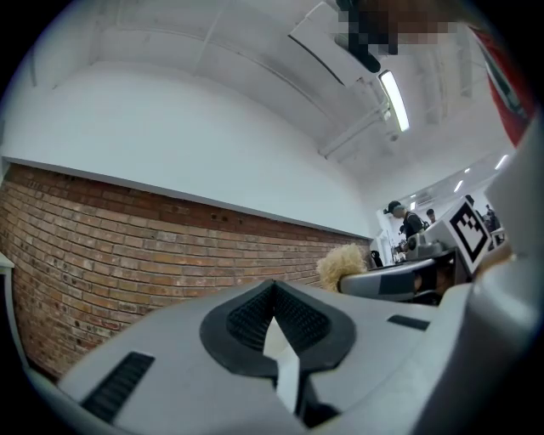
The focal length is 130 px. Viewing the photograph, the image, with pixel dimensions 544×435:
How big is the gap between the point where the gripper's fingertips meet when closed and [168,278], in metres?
0.781

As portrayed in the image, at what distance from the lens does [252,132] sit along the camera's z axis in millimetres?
1178

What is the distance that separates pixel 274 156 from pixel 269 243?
865 millimetres

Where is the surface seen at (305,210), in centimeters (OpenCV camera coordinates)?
(32.3, -6.4, 122.3)

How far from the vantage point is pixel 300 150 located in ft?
5.410

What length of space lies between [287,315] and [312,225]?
1.268 metres

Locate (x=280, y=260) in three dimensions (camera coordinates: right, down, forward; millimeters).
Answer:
(71, 363, 1033)

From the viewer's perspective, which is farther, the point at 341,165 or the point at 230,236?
the point at 341,165

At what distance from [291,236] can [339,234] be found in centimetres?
100.1

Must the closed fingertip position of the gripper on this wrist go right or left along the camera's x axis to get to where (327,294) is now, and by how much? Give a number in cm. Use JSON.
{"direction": "right", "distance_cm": 2.7}

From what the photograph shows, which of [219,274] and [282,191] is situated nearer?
[219,274]

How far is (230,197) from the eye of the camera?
2.629 ft

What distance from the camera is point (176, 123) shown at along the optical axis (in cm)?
70.6

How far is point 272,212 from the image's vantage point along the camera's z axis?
3.168ft

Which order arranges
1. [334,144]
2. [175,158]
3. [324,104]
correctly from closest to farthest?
[175,158] < [324,104] < [334,144]

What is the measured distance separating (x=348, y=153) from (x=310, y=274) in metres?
2.729

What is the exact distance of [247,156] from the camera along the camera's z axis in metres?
1.020

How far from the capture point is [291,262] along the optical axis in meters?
1.093

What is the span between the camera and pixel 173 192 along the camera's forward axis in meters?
0.621

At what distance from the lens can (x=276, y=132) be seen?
1454mm

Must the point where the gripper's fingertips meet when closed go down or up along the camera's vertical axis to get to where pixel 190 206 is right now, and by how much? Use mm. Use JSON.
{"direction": "up", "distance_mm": 119}

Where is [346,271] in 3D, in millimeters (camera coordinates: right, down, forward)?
(81, 60, 123)

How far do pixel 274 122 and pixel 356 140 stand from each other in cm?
188.1

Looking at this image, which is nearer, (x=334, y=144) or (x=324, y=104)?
(x=324, y=104)

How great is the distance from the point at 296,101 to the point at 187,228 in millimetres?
2212

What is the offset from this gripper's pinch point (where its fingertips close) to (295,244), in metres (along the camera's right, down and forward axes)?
(0.210, 0.207, 1.080)

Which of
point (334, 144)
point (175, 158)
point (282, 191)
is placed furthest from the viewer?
point (334, 144)
